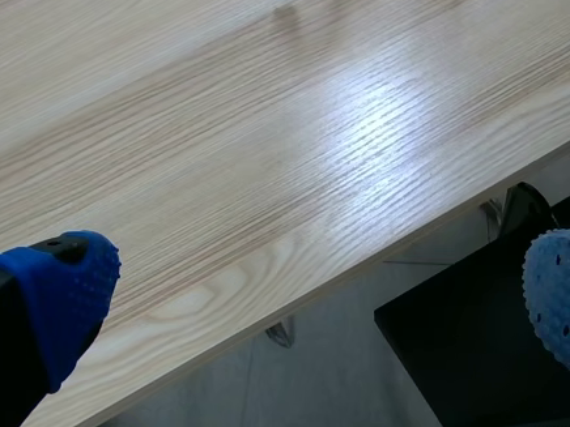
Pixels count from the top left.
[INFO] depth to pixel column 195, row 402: 96.3 cm
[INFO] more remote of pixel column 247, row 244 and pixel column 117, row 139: pixel column 117, row 139
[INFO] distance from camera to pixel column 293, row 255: 27.8 cm
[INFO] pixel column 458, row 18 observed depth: 34.1 cm
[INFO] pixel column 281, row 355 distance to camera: 97.8 cm
